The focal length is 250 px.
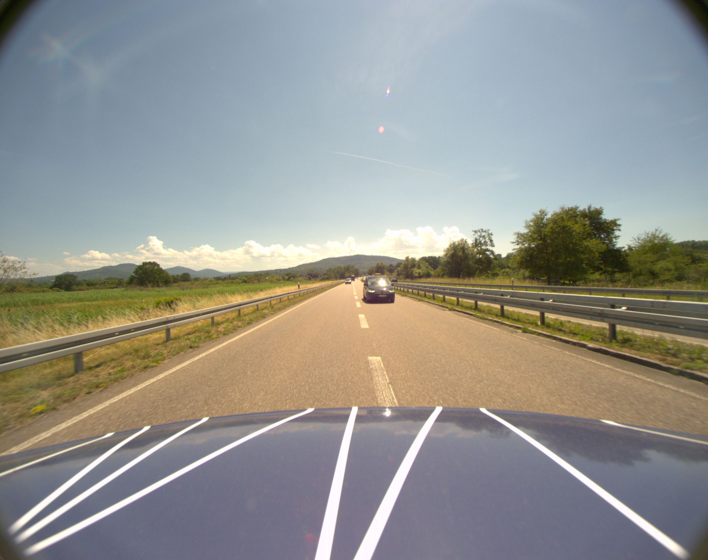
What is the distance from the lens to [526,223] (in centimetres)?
3327

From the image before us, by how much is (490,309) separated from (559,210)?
27.6 meters

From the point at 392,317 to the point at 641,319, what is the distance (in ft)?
22.5

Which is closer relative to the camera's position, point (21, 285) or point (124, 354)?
point (124, 354)

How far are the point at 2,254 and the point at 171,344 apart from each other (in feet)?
49.9

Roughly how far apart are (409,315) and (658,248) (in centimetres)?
6404

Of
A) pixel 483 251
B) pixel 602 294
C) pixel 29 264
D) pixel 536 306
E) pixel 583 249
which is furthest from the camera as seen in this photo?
pixel 483 251

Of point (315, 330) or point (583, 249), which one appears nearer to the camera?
point (315, 330)

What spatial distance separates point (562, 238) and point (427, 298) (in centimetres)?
2579

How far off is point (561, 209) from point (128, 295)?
238ft

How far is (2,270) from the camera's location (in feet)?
42.3

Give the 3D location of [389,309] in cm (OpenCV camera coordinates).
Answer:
(175, 141, 1289)

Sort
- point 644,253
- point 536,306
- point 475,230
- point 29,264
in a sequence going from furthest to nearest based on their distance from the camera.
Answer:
1. point 475,230
2. point 644,253
3. point 29,264
4. point 536,306

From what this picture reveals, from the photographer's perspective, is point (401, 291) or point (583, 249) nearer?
point (401, 291)

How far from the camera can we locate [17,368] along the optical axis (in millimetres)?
3392

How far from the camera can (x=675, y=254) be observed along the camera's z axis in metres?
44.4

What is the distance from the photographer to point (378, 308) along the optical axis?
13.6 m

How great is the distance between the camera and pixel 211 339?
272 inches

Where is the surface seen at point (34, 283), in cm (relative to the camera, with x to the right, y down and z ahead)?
(-1815, 2, 1404)

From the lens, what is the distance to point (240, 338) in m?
7.35

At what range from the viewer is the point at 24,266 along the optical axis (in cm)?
1376

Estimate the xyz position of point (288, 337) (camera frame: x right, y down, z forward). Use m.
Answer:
(-1.98, 1.61, 7.38)

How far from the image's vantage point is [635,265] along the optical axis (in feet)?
122
